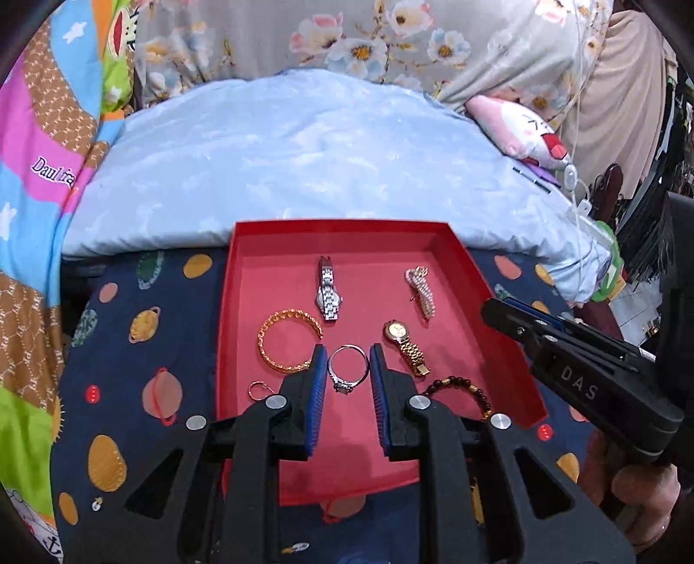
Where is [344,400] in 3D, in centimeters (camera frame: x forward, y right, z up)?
(20.2, -0.2, -9.6)

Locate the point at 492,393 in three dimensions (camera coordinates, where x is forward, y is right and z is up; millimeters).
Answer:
(217, 141, -109)

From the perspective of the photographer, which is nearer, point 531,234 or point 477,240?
point 477,240

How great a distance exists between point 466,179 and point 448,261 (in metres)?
0.255

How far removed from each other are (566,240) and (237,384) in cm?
60.6

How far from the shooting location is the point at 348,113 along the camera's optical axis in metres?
0.589

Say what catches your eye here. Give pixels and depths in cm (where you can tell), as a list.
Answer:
- silver watch (328, 290): 26.1 cm
- gold bangle (282, 343)
- silver ring (347, 369)
- light blue quilt (304, 152): 39.4 cm
- red tray (460, 256): 28.0 cm
- small hoop (258, 389)

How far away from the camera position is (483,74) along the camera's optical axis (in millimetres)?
697

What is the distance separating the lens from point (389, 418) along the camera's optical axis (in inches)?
2.84

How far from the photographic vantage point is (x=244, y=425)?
0.205 feet

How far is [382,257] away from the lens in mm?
311

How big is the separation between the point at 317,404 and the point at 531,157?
1.003 meters

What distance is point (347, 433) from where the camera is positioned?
0.184 meters

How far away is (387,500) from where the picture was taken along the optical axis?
0.148 meters

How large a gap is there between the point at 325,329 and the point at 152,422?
0.594ft

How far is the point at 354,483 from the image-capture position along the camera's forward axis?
0.156 metres

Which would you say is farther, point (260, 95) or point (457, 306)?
point (260, 95)

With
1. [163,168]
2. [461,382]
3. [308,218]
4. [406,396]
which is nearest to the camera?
[406,396]
